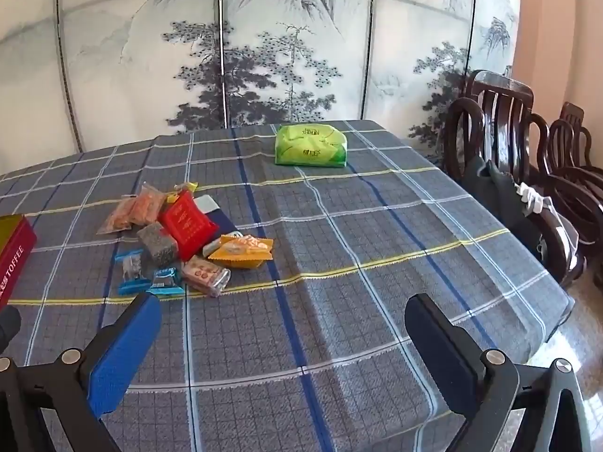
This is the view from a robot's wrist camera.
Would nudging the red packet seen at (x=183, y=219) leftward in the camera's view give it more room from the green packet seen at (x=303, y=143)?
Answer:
yes
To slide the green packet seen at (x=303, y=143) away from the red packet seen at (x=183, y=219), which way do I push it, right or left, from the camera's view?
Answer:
right
